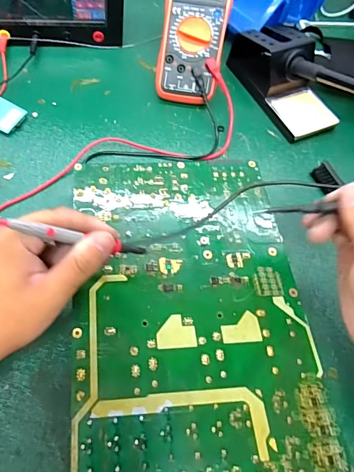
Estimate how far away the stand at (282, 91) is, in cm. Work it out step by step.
Edges: (263, 27), (298, 141)
Physical size ≈ 15.3 cm
Size in pixels = √((298 − 263)² + (141 − 27)²) = 119 px
Focal length ≈ 370 px
Distance = focal length × physical size / size in pixels = 370 × 15.3 / 119 = 47.6 cm
